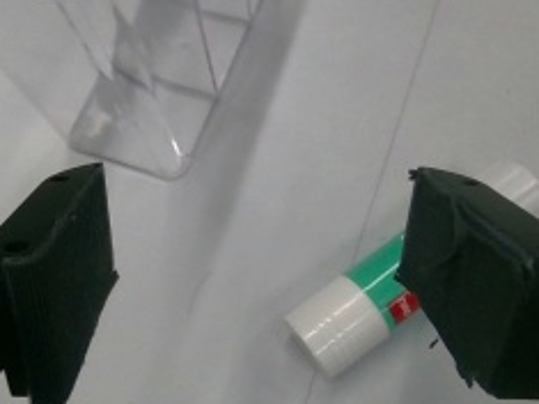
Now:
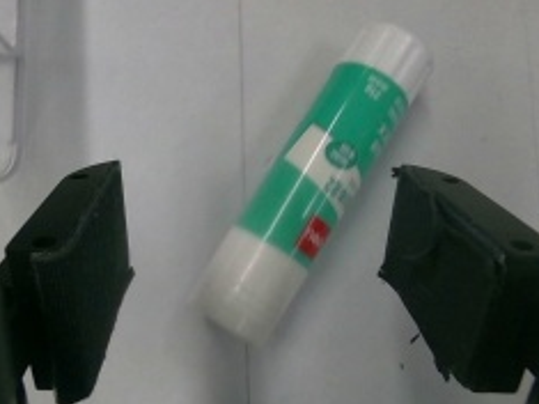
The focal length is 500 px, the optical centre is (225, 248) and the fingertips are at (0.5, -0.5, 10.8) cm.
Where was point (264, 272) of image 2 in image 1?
[356, 314]
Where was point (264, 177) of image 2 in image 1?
[376, 249]
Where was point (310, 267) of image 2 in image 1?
[393, 330]
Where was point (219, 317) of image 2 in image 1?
[305, 338]
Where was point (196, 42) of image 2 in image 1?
[356, 132]
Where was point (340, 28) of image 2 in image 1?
[477, 156]
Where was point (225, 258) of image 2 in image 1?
[327, 295]
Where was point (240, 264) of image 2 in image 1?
[338, 302]
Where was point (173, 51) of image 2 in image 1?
[335, 133]
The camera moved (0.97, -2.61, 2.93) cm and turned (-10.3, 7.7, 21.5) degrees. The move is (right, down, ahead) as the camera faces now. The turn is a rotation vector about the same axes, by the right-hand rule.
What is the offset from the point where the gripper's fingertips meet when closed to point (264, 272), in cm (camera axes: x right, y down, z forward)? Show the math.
In image 1: (356, 314)
Lens distortion: small
With the camera's turn undone = (356, 314) rotated by (10.3, -7.7, -21.5) degrees = (286, 186)
Shift in y = 186 - 272 = -86 px
Pixels from centre = 186 - 248 = -62 px
Depth = (focal length * move down - pixels from centre * move ahead) / shift = (500 * (-2.61) - (-62) * 2.93) / (-86) = (-1305 - (-181.66)) / (-86) = -1123.34 / (-86) = 13.1 cm
Right of the camera = (x - centre x) * depth / focal length = (264 - 225) * 13.1 / 500 = 1.0 cm
Down from the camera = (y - centre y) * depth / focal length = (272 - 248) * 13.1 / 500 = 0.6 cm
Offset = (right, down, depth) - fingertips = (1.0, 0.6, 13.1) - (0.5, -0.5, 10.8) = (0.5, 1.1, 2.3) cm
Between the fingers? no
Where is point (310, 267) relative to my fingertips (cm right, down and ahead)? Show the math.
In image 1: (393, 330)
Lens distortion: small
With the camera's turn undone = (393, 330) rotated by (10.3, -7.7, -21.5) degrees = (323, 188)
Shift in y = 188 - 267 = -79 px
Pixels from centre = 188 - 248 = -60 px
Depth = (focal length * move down - pixels from centre * move ahead) / shift = (500 * (-2.61) - (-60) * 2.93) / (-79) = (-1305 - (-175.8)) / (-79) = -1129.2 / (-79) = 14.3 cm
Right of the camera = (x - centre x) * depth / focal length = (310 - 225) * 14.3 / 500 = 2.4 cm
Down from the camera = (y - centre y) * depth / focal length = (267 - 248) * 14.3 / 500 = 0.5 cm
Offset = (right, down, depth) - fingertips = (2.4, 0.5, 14.3) - (0.5, -0.5, 10.8) = (1.9, 1.0, 3.5) cm
Between the fingers? no
